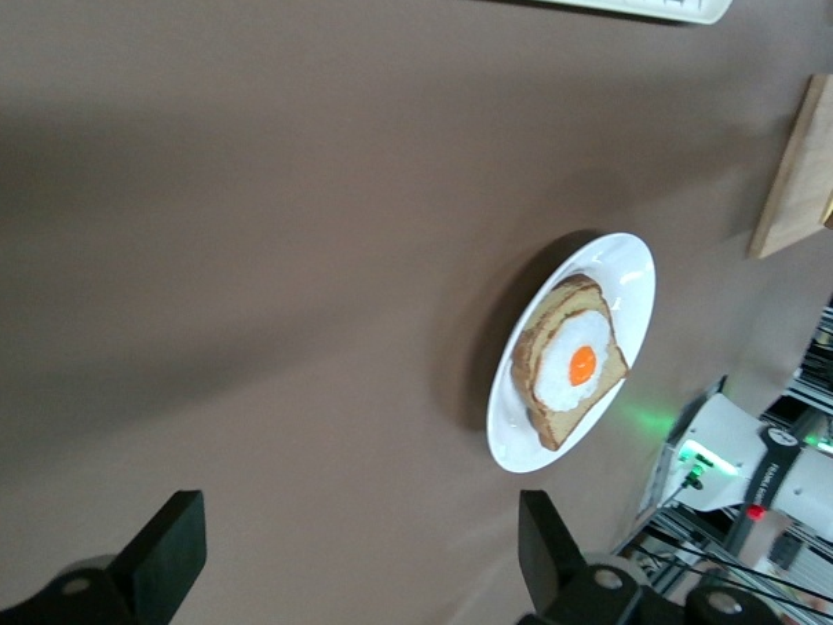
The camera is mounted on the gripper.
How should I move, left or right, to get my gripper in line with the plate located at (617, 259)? right
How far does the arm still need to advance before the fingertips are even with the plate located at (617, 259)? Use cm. approx. 28.7 centimetres
